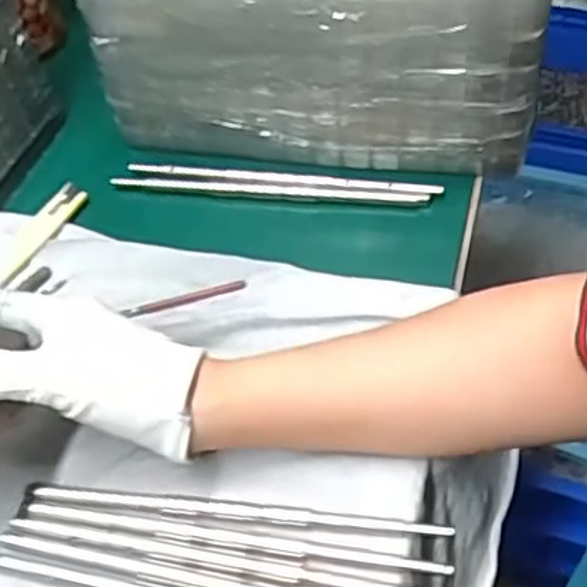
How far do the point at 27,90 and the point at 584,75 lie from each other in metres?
1.161

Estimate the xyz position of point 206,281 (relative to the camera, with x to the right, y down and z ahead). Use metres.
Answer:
(-0.052, -0.008, 0.492)

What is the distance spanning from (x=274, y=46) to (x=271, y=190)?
99 millimetres

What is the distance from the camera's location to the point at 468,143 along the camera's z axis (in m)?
0.506

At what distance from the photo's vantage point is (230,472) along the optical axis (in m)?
0.417

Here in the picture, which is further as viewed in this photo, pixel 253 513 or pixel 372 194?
pixel 372 194

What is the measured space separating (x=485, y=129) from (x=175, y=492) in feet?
0.914

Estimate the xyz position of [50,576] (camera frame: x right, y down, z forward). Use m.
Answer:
(-0.113, 0.132, 0.398)

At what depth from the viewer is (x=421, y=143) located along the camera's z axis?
0.515 m

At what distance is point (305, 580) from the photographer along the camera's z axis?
383mm

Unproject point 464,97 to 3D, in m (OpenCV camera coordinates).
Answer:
(0.103, -0.118, 0.479)

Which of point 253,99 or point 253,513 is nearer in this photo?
point 253,513

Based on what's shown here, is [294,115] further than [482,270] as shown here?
No

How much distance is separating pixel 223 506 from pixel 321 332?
0.114m

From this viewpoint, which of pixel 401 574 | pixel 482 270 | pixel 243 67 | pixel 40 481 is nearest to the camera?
pixel 401 574

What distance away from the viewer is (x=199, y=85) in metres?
0.509

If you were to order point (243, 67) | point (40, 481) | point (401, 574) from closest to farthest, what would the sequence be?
point (401, 574) < point (40, 481) < point (243, 67)

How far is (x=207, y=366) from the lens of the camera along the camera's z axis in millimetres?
401

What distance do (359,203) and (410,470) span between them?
187mm

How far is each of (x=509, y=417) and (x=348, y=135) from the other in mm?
217

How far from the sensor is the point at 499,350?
390mm

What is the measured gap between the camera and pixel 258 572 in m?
0.387

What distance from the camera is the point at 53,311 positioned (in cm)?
39.2
